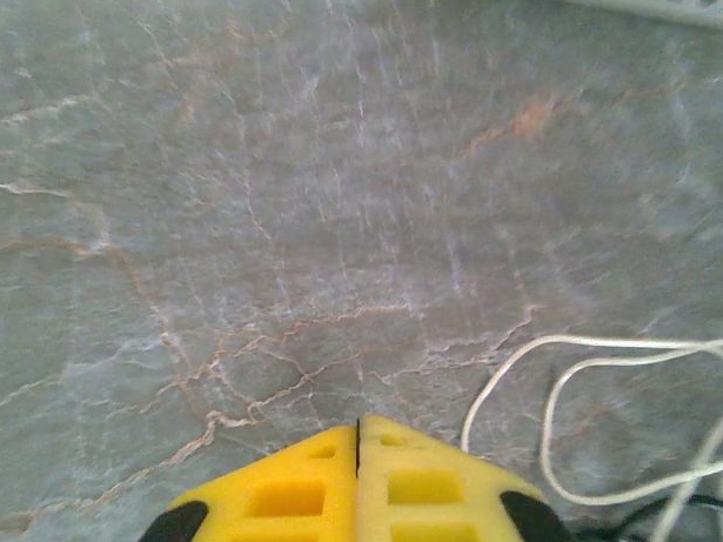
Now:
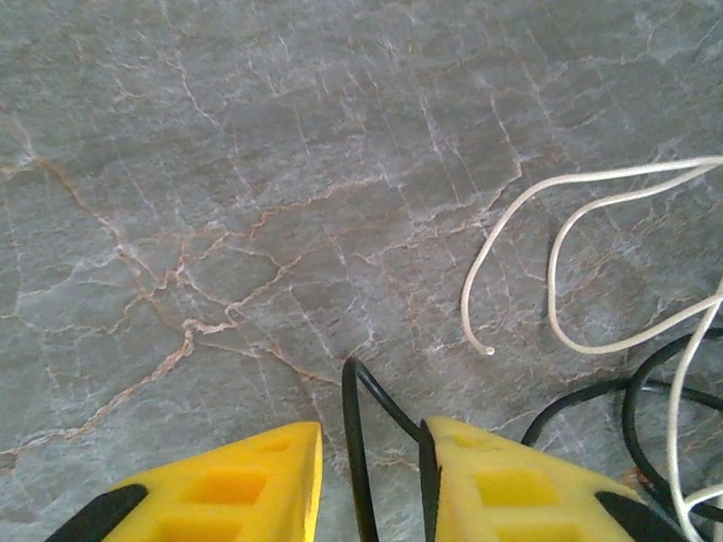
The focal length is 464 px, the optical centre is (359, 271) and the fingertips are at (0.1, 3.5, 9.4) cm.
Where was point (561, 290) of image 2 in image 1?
[555, 433]
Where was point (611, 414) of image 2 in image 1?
out of view
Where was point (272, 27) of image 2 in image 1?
[329, 162]
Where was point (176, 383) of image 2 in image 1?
[192, 470]
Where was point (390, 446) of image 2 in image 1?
out of view
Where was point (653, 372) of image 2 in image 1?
[634, 528]
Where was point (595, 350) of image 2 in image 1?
[580, 500]
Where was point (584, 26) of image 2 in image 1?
[597, 198]
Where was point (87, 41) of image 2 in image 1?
[172, 152]
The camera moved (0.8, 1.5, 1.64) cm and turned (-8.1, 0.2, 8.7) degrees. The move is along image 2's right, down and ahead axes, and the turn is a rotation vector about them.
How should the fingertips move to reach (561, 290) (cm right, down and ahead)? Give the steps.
Same point in image 1: (555, 433)
Lens distortion: small
Corrected for the turn = (555, 433) rotated by (8.1, -0.2, -8.7) degrees = (563, 333)
Parallax in y = 333 - 290 = 43 px
Pixels from centre = 333 - 271 = 62 px
Depth = (focal length * move down - pixels from centre * move ahead) / parallax = (464 * 1.5 - 62 * 1.64) / 43 = (696 - 101.68) / 43 = 594.32 / 43 = 13.8 cm
Right of the camera = (x - centre x) * depth / focal length = (561 - 359) * 13.8 / 464 = 6.0 cm
Down from the camera = (y - centre y) * depth / focal length = (290 - 271) * 13.8 / 464 = 0.6 cm
Offset = (right, down, depth) - fingertips = (6.0, 0.6, 13.8) - (0.1, 3.5, 9.4) = (5.9, -2.9, 4.4) cm
Between the fingers? no
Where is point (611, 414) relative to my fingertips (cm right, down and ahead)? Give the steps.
Same point in image 1: out of view, so can't triangulate
Depth ≈ 13.1 cm
Right of the camera = (x - centre x) * depth / focal length = (611 - 359) * 13.1 / 464 = 7.1 cm
Down from the camera = (y - centre y) * depth / focal length = (414 - 271) * 13.1 / 464 = 4.0 cm
Offset = (right, down, depth) - fingertips = (7.1, 4.0, 13.1) - (0.1, 3.5, 9.4) = (7.0, 0.5, 3.7) cm
Between the fingers? no
